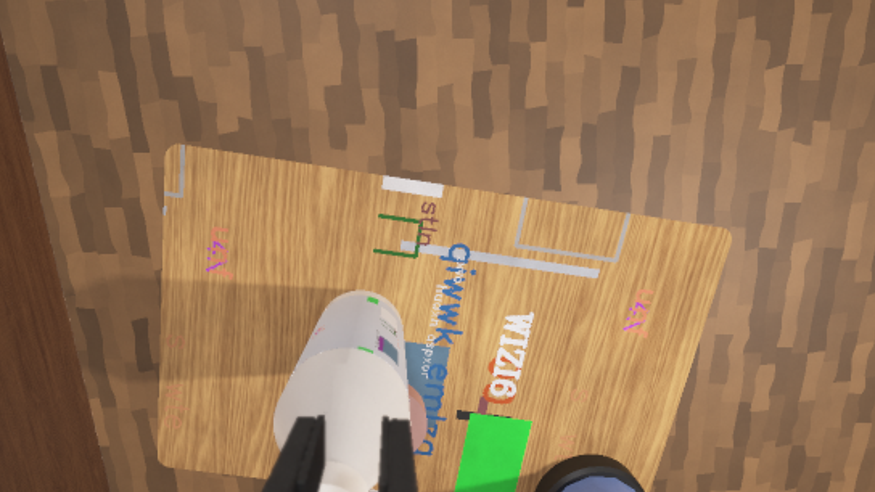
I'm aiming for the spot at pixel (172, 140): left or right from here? left
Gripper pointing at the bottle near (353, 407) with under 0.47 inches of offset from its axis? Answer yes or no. no
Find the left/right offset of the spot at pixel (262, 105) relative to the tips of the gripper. 7.9 centimetres to the left
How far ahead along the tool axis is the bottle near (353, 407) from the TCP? 6.2 centimetres
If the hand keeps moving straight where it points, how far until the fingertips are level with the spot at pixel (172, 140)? 22.5 centimetres
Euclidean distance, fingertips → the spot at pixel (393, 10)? 28.6 centimetres
